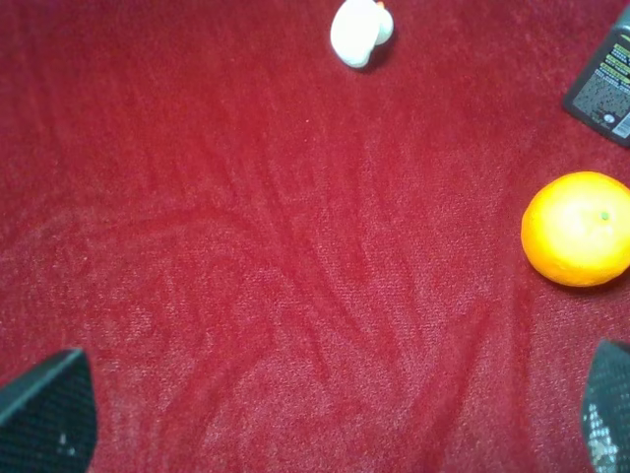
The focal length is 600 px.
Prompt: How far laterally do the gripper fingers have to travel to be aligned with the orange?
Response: right: 16.1 cm

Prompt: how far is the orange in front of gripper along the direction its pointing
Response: 25.3 cm

